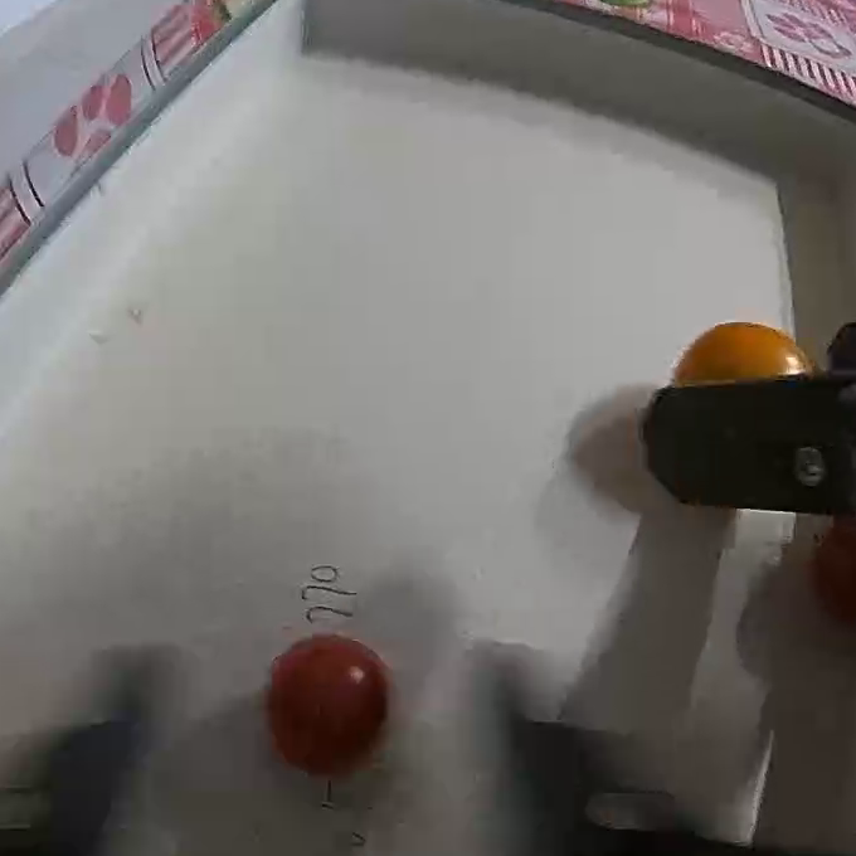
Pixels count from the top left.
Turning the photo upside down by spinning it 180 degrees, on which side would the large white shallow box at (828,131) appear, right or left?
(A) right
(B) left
B
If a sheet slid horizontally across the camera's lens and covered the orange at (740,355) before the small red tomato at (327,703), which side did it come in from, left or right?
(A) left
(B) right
B
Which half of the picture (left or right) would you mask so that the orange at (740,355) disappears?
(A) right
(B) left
A
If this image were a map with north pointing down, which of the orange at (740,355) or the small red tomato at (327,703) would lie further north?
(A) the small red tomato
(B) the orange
A
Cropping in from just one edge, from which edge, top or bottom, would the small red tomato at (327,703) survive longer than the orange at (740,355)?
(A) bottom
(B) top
B
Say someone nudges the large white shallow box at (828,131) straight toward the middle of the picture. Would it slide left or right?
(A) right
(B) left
B
